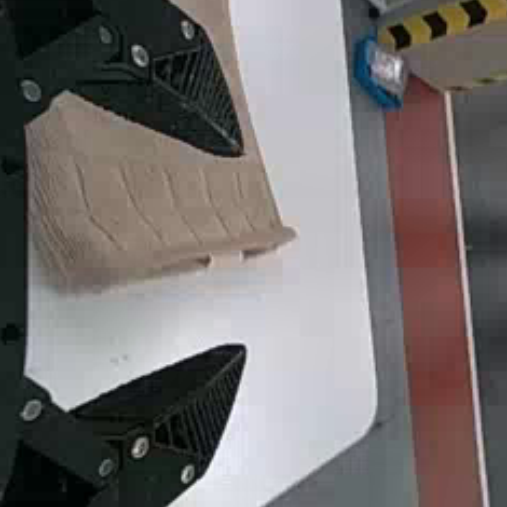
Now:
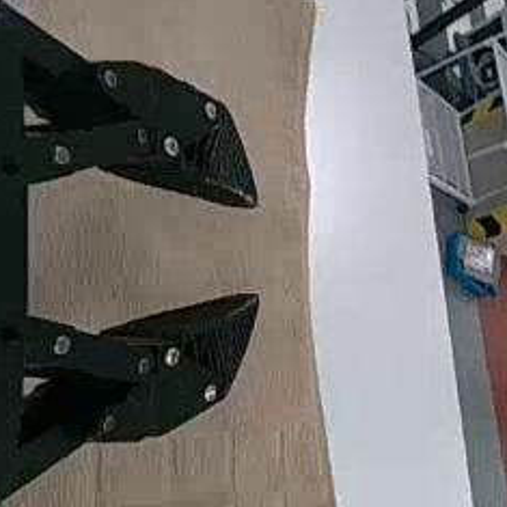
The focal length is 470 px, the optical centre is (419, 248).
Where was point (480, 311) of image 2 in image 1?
[385, 125]
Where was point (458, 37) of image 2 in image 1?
out of view
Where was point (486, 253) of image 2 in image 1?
[394, 62]
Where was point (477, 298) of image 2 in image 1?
[383, 110]
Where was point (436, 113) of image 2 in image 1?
out of view
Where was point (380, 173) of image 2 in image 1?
out of view
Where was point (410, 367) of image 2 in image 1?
[306, 20]
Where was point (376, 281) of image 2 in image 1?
out of view
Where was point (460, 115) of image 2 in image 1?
out of view
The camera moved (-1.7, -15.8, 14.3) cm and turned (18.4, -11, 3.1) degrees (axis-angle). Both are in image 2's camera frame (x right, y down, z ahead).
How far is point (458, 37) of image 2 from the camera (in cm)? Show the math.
In image 1: out of view, so can't triangulate
Depth ~ 270.4 cm
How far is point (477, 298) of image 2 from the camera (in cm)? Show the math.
In image 1: (383, 110)
Lens distortion: small
With the camera's turn undone = (383, 110) rotated by (-18.4, 11, -3.1) degrees = (471, 265)
Parallax in y = 265 - 298 = -33 px
Pixels from centre = 265 - 248 = 17 px
Depth = (focal length * move down - pixels from centre * move ahead) / parallax = (470 * (-15.8) - 17 * 14.3) / (-33) = (-7426 - 243.1) / (-33) = -7669.1 / (-33) = 232.4 cm
